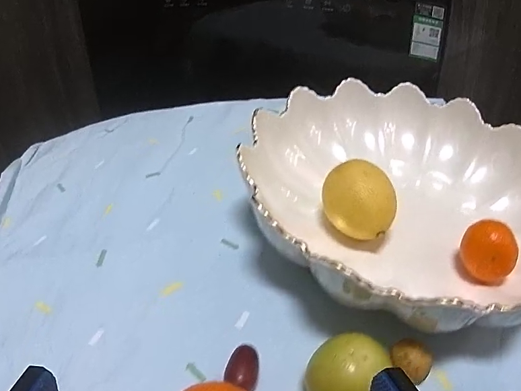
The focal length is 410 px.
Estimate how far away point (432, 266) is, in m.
0.273
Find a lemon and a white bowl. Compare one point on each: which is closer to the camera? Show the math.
Lemon: at (357, 192), depth ≈ 26.7 cm
White bowl: at (458, 170), depth ≈ 33.8 cm
Compare the depths: 26.7 < 33.8
Answer: lemon
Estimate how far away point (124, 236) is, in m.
0.321
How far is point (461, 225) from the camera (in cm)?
30.1
